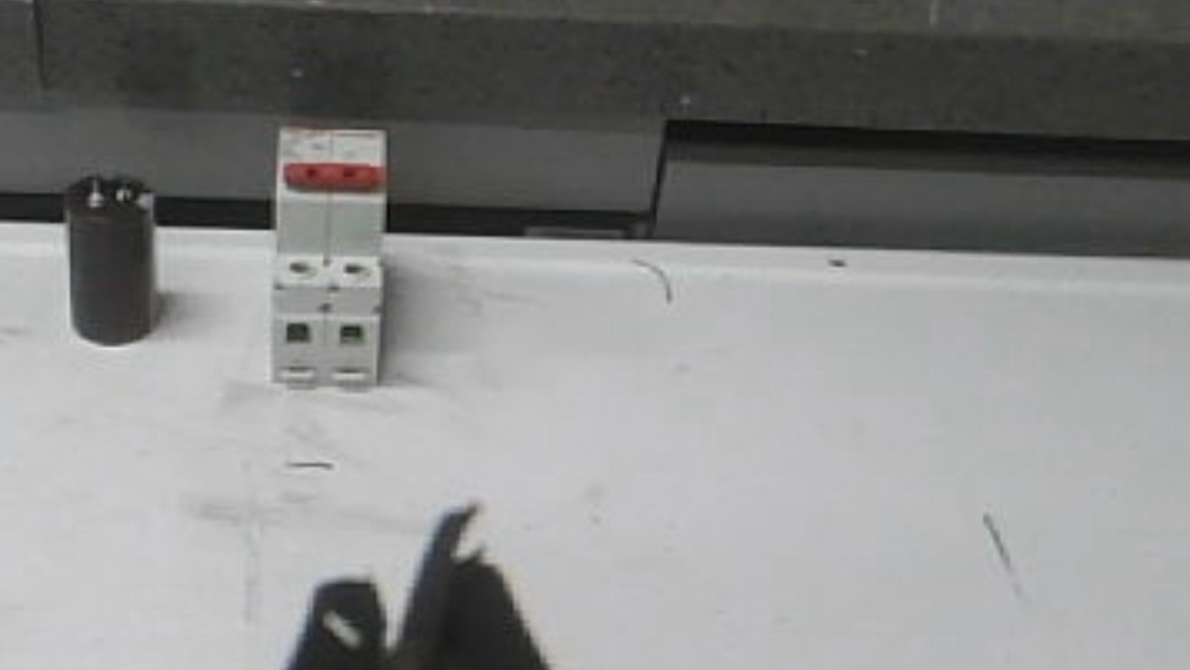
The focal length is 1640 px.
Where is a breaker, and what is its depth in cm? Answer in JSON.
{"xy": [335, 171], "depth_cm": 51.9}
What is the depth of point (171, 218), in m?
0.626
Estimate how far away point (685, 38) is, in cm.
56.9
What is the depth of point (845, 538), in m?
0.492
